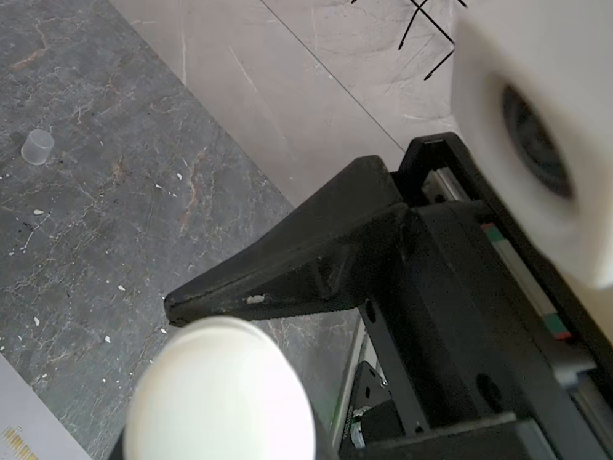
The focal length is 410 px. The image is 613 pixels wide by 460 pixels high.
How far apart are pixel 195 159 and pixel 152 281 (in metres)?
0.222

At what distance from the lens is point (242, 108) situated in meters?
0.732

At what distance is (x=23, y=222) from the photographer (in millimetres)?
338

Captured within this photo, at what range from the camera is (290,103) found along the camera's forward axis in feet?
2.321

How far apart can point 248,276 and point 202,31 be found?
68.7 centimetres

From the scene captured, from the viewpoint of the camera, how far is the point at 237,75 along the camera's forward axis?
709mm

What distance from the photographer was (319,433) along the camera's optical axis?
0.276ft

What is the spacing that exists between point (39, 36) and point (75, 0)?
0.148 meters

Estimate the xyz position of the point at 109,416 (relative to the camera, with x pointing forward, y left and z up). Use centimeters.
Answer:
(32.1, 15.7, -13.6)

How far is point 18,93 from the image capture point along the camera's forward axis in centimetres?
40.1

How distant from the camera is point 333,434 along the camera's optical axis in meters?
0.501

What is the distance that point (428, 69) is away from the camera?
63.9 centimetres

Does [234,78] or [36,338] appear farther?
[234,78]

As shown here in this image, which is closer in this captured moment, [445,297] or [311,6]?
[445,297]

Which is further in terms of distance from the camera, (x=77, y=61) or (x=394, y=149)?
(x=394, y=149)

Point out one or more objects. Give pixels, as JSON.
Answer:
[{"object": "white glue stick", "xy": [218, 428]}]

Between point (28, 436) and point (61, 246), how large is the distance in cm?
15.1

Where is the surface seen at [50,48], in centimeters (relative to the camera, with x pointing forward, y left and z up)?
(47.7, 34.5, 22.8)
